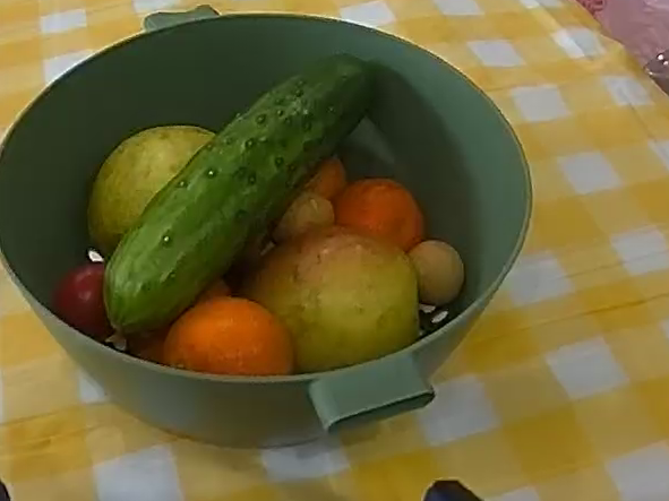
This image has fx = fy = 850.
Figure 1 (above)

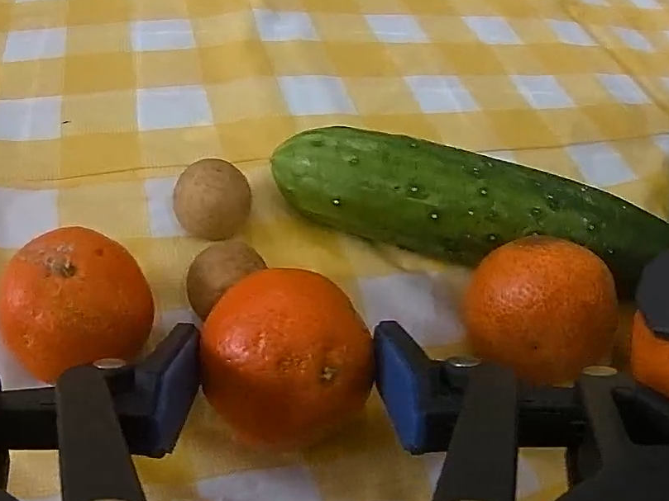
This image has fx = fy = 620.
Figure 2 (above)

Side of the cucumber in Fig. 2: right.
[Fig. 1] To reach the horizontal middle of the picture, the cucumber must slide right.
